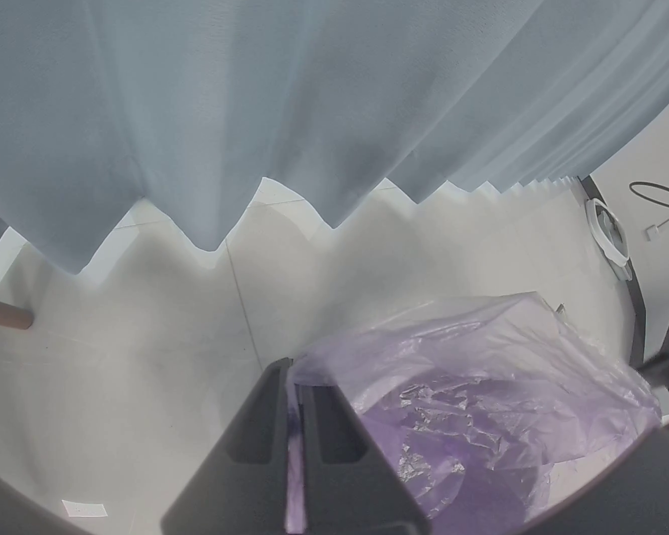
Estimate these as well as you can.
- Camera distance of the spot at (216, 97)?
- Around 117 millimetres.
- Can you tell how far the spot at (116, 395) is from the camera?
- Around 235 millimetres.
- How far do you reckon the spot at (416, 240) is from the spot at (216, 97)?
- Around 483 millimetres.
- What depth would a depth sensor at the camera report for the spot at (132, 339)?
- Around 264 millimetres.
